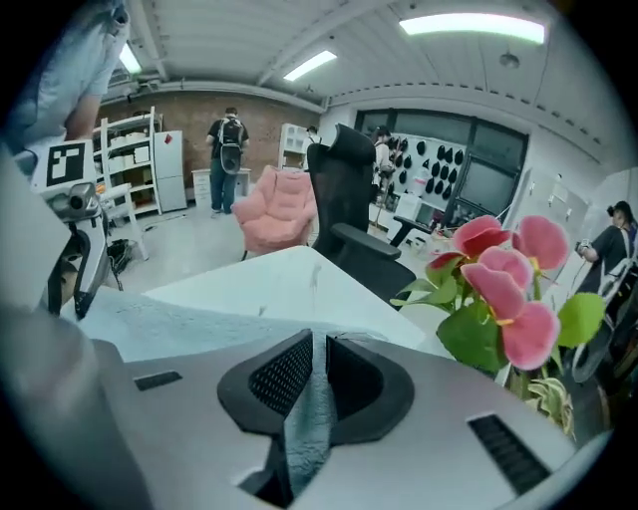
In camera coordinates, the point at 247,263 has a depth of 8.3 in.
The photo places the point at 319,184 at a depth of 25.2 in.
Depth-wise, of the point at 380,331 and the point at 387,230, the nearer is the point at 380,331.
